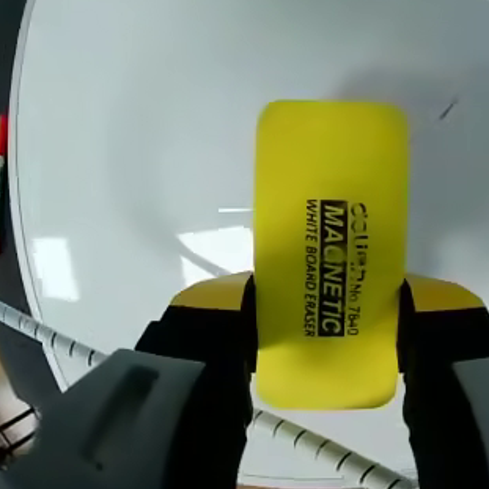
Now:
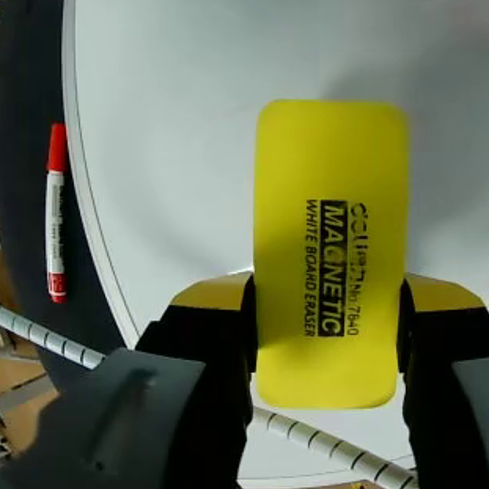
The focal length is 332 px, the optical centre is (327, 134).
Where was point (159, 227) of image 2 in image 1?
[54, 231]
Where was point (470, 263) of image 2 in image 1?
hidden
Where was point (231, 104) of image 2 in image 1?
[110, 150]
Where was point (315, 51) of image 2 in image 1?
[180, 120]
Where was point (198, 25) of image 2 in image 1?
[104, 63]
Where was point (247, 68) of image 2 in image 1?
[126, 120]
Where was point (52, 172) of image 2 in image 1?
out of view
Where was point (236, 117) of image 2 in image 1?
[111, 163]
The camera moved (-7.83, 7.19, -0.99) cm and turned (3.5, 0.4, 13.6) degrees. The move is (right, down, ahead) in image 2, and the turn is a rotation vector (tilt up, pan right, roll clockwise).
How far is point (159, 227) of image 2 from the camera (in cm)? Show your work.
Match in image 1: (54, 231)
Lens distortion: too large to triangulate
Depth ≈ 18.0 cm
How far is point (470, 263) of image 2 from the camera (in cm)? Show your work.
Match in image 1: hidden, so can't triangulate
Depth ≈ 16.1 cm
